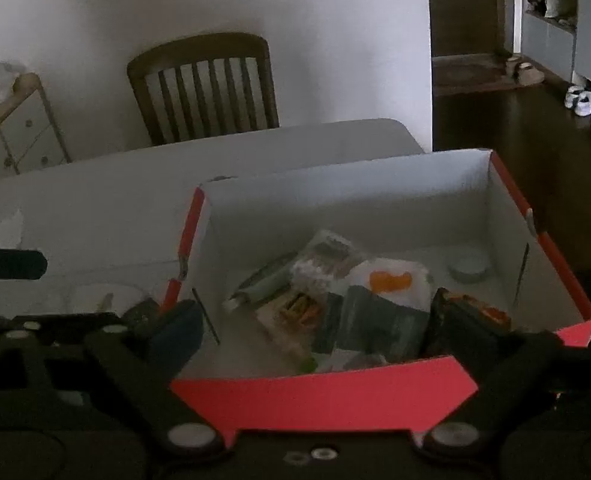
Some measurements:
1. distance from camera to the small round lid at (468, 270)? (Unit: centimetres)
39.7 cm.
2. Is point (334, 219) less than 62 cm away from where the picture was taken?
Yes.
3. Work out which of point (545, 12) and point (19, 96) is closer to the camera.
Point (19, 96).
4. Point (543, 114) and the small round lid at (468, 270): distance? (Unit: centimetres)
221.1 cm.
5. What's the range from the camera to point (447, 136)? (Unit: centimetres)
208.1 cm.
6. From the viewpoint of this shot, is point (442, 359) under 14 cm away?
No.
